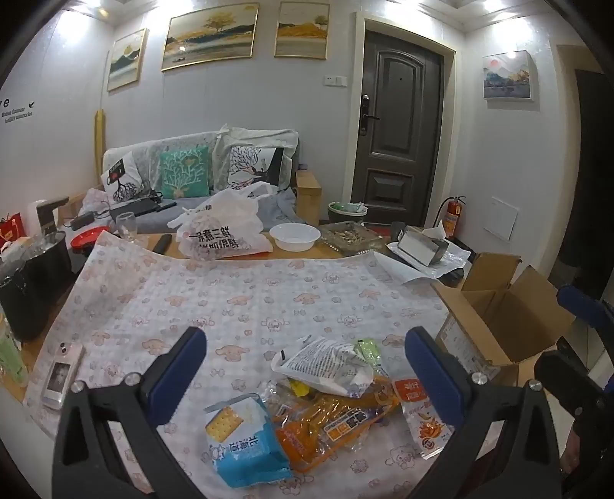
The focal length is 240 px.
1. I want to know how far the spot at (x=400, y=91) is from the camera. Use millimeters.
1634 mm
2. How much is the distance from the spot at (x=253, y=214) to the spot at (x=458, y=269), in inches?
22.7 in
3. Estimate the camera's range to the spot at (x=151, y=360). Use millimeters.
281 mm
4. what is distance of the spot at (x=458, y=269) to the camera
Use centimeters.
56.2 cm
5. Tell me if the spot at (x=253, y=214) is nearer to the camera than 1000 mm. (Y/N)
Y
